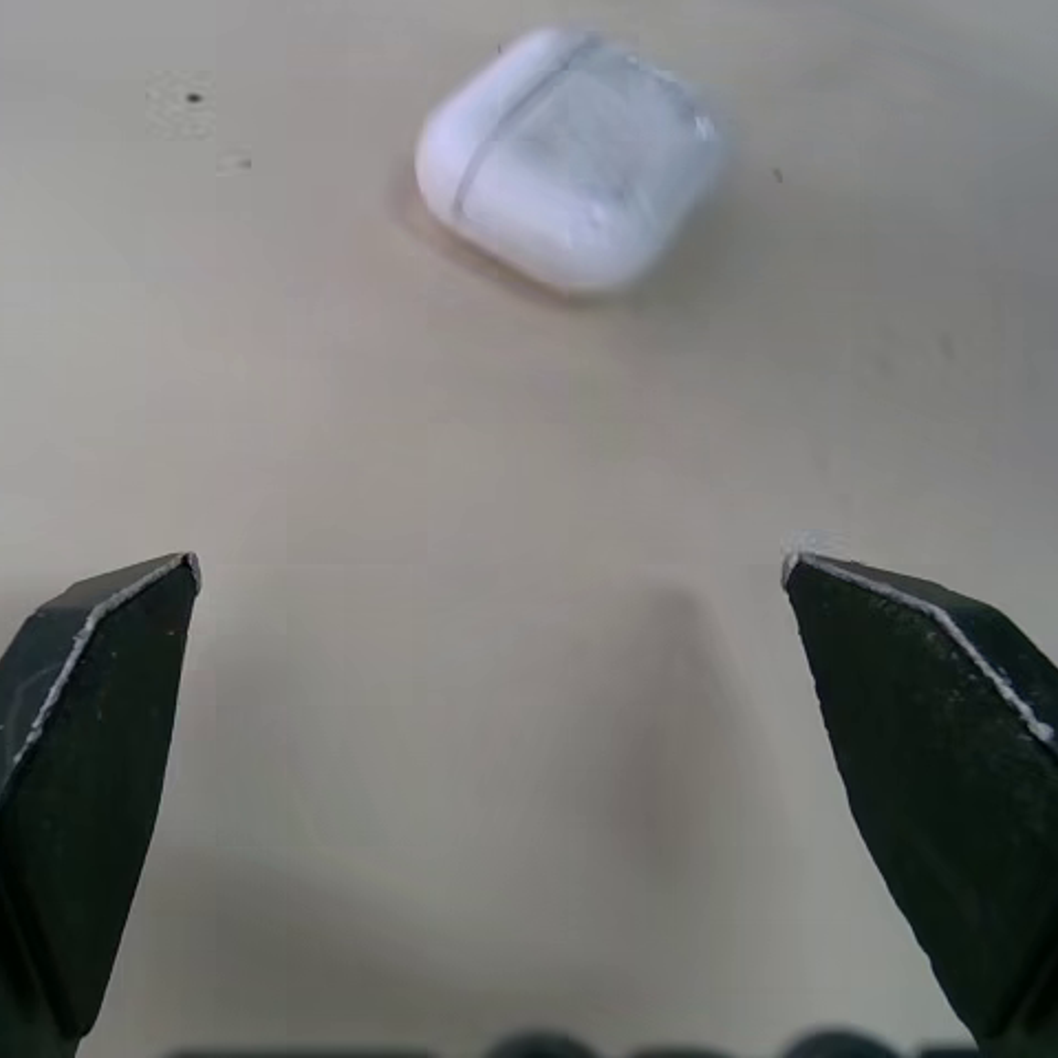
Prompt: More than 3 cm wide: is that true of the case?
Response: yes

